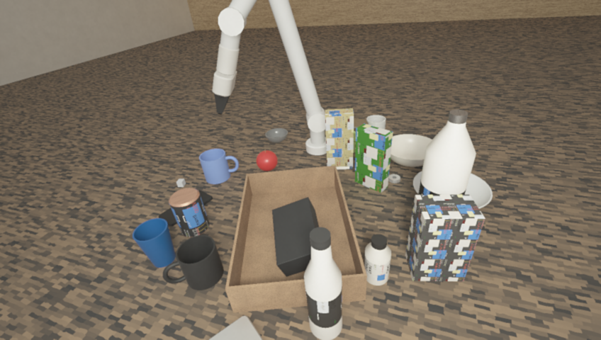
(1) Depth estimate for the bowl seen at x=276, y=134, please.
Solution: 1.209 metres
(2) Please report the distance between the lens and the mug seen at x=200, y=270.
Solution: 0.602 metres
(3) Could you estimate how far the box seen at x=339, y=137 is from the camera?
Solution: 0.923 metres
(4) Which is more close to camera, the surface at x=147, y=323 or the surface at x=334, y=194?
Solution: The surface at x=147, y=323
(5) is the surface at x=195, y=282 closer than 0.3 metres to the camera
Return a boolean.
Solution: False
